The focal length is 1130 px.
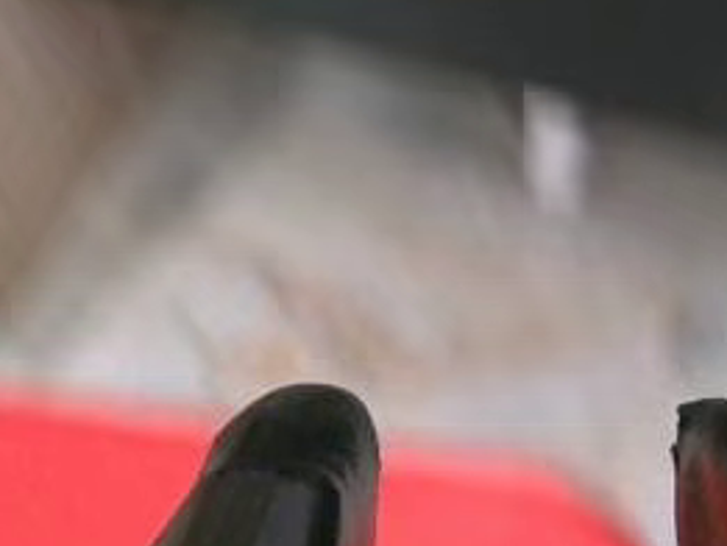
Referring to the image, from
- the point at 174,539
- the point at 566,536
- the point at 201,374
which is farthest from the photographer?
the point at 201,374

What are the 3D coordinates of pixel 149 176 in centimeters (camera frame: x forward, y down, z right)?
(94.1, -7.7, -17.7)

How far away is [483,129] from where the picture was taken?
3.104 feet

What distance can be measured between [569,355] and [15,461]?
0.551 m

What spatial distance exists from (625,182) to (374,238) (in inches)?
8.31

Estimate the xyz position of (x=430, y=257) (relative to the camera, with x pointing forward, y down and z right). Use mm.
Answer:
(878, -11, 51)

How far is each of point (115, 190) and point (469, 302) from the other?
30.8cm

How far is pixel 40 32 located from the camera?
82.2cm

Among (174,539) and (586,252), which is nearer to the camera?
(174,539)

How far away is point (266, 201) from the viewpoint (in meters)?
0.918

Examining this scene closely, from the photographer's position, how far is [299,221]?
2.972 feet

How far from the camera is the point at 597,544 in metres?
0.314

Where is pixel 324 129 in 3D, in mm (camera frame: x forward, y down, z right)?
(955, -119, -34)

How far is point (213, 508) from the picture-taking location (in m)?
0.070

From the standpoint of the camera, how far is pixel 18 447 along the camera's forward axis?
1.117 feet

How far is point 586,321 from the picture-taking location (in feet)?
2.754

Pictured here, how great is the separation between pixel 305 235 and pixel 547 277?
7.69 inches

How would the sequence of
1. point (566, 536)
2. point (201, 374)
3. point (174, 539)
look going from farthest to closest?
point (201, 374) → point (566, 536) → point (174, 539)

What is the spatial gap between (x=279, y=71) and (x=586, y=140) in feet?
0.976

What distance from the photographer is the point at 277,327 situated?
85.4 centimetres

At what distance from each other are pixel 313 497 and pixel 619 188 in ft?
2.831

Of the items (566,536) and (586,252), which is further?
(586,252)
